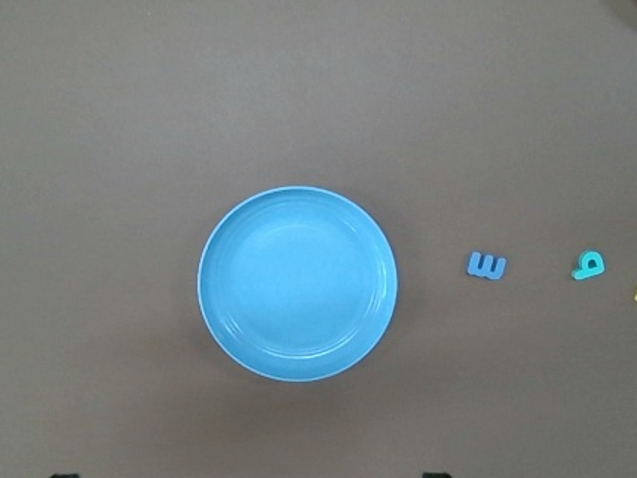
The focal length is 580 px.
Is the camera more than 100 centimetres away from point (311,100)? nope
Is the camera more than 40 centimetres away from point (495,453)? yep
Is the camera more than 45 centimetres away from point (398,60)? yep
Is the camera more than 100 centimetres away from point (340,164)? nope
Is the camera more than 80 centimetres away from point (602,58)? nope
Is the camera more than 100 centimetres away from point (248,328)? nope
